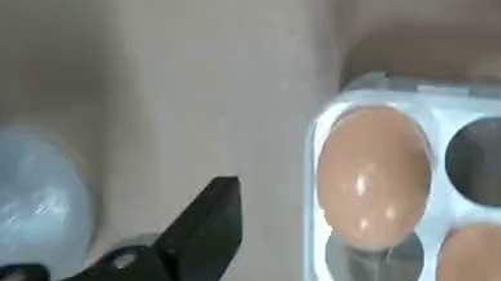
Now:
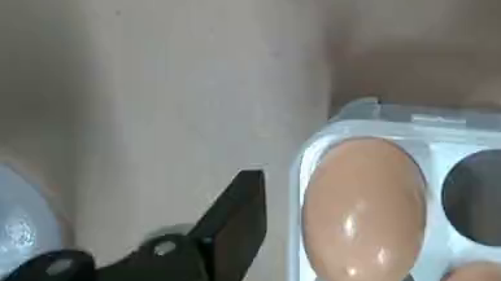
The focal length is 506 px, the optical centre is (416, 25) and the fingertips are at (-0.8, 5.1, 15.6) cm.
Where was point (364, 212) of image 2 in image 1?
[373, 173]
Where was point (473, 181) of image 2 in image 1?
[474, 148]
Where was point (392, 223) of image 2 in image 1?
[399, 183]
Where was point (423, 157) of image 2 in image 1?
[428, 124]
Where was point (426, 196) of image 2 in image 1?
[430, 159]
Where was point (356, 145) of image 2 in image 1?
[365, 113]
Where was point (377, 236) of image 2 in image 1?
[385, 195]
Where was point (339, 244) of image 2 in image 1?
[351, 202]
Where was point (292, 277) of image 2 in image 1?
[307, 234]
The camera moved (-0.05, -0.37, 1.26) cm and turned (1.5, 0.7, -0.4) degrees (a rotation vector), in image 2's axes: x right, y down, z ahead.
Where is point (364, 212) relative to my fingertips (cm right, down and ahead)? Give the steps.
Same point in image 1: (373, 173)
Lens distortion: small
Without the rotation = (373, 173) rotated by (-1.5, -0.7, 0.4) degrees = (365, 187)
Parallax in y = 187 − 212 = -25 px
Pixels from centre = 187 − 25 = 162 px
Depth = (focal length × move down − pixels from centre × move ahead) / parallax = (506 × (-0.37) − 162 × 1.26) / (-25) = (-187.22 − 204.12) / (-25) = -391.34 / (-25) = 15.7 cm
Right of the camera = (x − centre x) × depth / focal length = (364 − 416) × 15.7 / 506 = -1.6 cm
Down from the camera = (y − centre y) × depth / focal length = (212 − 25) × 15.7 / 506 = 5.8 cm
From the fingertips = (right, down, depth) − fingertips = (-1.6, 5.8, 15.7) − (-0.8, 5.1, 15.6) = (-0.8, 0.7, 0.1) cm
Between the fingers? yes
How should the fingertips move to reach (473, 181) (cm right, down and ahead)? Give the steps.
Same point in image 1: (474, 148)
Lens distortion: small
Without the rotation = (474, 148) rotated by (-1.5, -0.7, 0.4) degrees = (467, 162)
Parallax in y = 162 − 181 = -19 px
Pixels from centre = 162 − 25 = 137 px
Depth = (focal length × move down − pixels from centre × move ahead) / parallax = (506 × (-0.37) − 137 × 1.26) / (-19) = (-187.22 − 172.62) / (-19) = -359.84 / (-19) = 18.9 cm
Right of the camera = (x − centre x) × depth / focal length = (473 − 416) × 18.9 / 506 = 2.1 cm
Down from the camera = (y − centre y) × depth / focal length = (181 − 25) × 18.9 / 506 = 5.8 cm
From the fingertips = (right, down, depth) − fingertips = (2.1, 5.8, 18.9) − (-0.8, 5.1, 15.6) = (2.9, 0.7, 3.3) cm
Between the fingers? no
